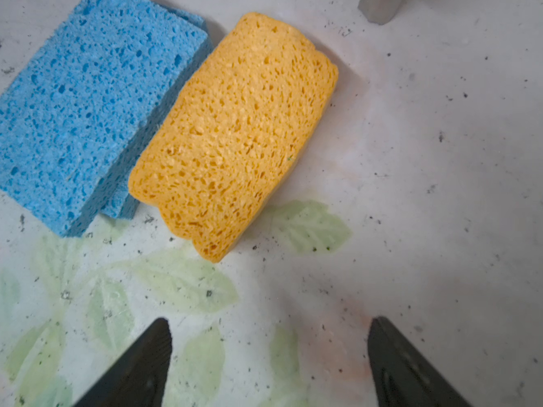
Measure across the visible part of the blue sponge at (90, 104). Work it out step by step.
Real size ≈ 11.8 cm
Opposite edges: (14, 197), (167, 11)
Size in pixels = √((167 − 14)² + (197 − 11)²) = 241 px
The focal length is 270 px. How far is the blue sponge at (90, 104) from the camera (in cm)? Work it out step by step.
Depth = focal length × real size ÷ size in pixels = 270 × 11.8 ÷ 241 = 13.2 cm
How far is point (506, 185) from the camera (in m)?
0.157
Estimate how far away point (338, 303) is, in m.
0.147
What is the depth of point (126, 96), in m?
0.141
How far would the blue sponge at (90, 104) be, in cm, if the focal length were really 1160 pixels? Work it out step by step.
Depth = focal length × real size ÷ size in pixels = 1160 × 11.8 ÷ 241 = 56.8 cm
